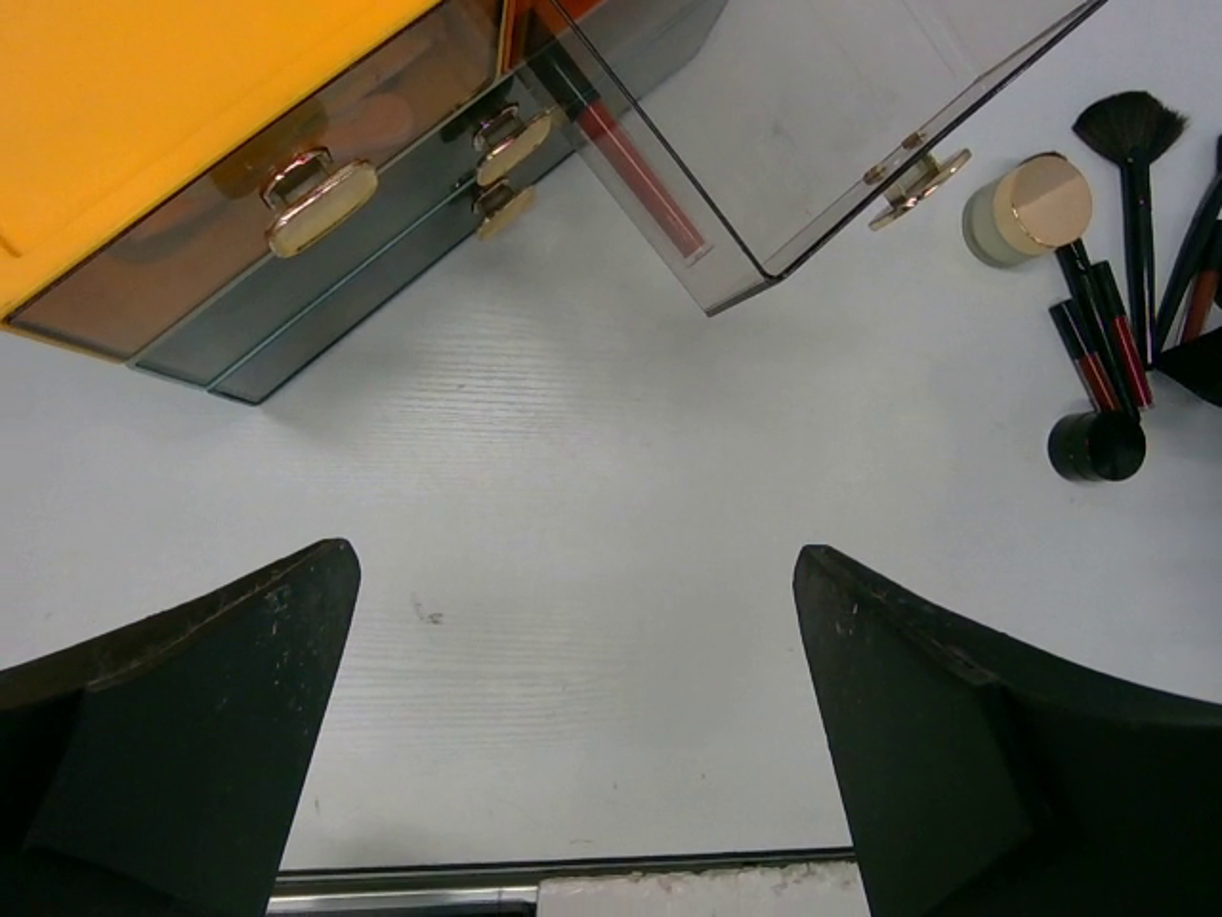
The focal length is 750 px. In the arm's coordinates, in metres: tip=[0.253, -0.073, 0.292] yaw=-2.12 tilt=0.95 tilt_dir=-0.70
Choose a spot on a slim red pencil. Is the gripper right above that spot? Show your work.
Slim red pencil: pixel (640, 172)
Spot straight below the gripper: (494, 526)
Error right in the image ≈ 0.039 m
Error up in the image ≈ 0.127 m
Image right, in the arm's axes = (cos(yaw), sin(yaw)) = (cos(-2.12), sin(-2.12)) = (-0.522, -0.853)
Image up, in the arm's axes = (-sin(yaw), cos(yaw)) = (0.853, -0.522)
Move = error right * image right + error up * image up = 0.039 * (-0.522, -0.853) + 0.127 * (0.853, -0.522) = (0.088, -0.100) m
Goal = tip + move = (0.253, -0.073) + (0.088, -0.100) = (0.341, -0.173) m
Distance to move = sqrt(0.088^2 + (-0.100)^2) = 0.133 m
Lined up (within 0.02 m)? 0.133 >= 0.02, so no
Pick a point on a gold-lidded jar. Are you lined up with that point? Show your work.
Gold-lidded jar: pixel (1032, 205)
Spot straight below the gripper: (494, 526)
Error right in the image ≈ 0.310 m
Error up in the image ≈ 0.191 m
Image right, in the arm's axes = (cos(yaw), sin(yaw)) = (cos(-2.12), sin(-2.12)) = (-0.522, -0.853)
Image up, in the arm's axes = (-sin(yaw), cos(yaw)) = (0.853, -0.522)
Move = error right * image right + error up * image up = 0.310 * (-0.522, -0.853) + 0.191 * (0.853, -0.522) = (0.001, -0.364) m
Goal = tip + move = (0.253, -0.073) + (0.001, -0.364) = (0.254, -0.437) m
Distance to move = sqrt(0.001^2 + (-0.364)^2) = 0.364 m
Lined up (within 0.02 m)? 0.364 >= 0.02, so no
